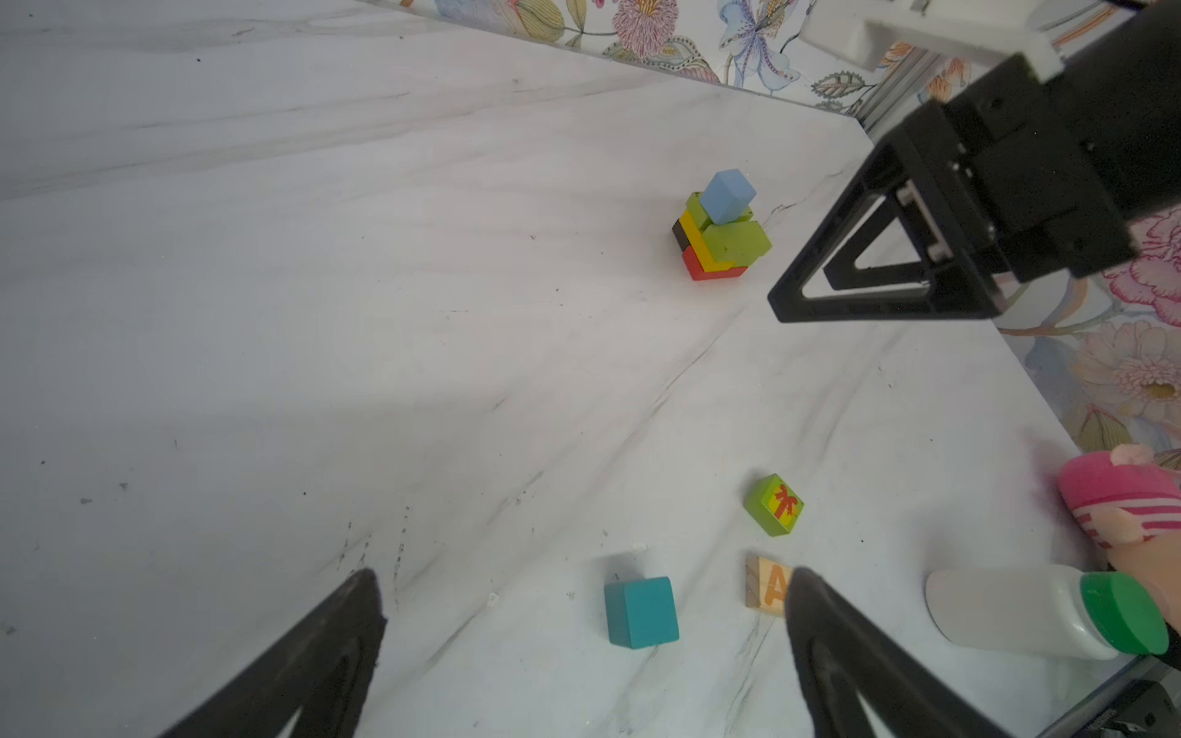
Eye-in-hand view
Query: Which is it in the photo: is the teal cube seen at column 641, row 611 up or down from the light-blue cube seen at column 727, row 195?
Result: down
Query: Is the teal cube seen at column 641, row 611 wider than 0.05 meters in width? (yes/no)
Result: No.
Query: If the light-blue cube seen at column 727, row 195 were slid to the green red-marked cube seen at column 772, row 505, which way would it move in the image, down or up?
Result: down
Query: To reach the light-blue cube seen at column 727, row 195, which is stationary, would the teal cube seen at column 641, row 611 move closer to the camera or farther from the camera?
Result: farther
